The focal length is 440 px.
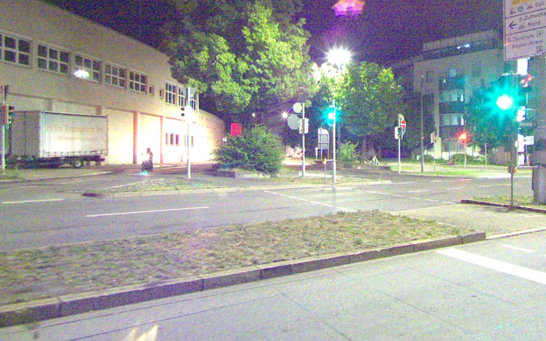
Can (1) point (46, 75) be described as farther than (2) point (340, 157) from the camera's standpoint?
No

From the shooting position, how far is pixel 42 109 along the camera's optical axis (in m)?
27.9

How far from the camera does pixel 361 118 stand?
40.7 m

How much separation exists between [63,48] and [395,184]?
27510 millimetres

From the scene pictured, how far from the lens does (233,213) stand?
977cm

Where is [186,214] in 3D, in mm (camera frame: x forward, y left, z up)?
(9452, 1828, -889)

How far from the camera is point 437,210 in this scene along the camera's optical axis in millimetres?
10656

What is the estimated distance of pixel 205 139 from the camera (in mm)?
67182

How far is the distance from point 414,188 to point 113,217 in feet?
40.2

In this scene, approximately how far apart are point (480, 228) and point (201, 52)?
56.9 ft

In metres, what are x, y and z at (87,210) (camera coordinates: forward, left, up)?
(9.64, 4.04, -0.84)

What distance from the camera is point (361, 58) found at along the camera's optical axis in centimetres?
3980

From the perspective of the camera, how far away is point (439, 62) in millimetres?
70116

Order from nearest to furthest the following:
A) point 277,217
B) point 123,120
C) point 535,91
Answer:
1. point 277,217
2. point 123,120
3. point 535,91

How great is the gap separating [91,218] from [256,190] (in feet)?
23.5

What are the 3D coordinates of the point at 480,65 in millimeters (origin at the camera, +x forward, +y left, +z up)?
(65251, -30667, 14918)

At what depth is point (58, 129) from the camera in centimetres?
2913

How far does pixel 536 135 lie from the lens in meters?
37.1

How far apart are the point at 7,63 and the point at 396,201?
27.6 metres

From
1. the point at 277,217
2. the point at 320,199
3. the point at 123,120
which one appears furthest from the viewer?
the point at 123,120

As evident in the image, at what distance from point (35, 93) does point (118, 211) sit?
86.9 feet

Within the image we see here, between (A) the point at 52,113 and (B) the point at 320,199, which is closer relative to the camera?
(B) the point at 320,199
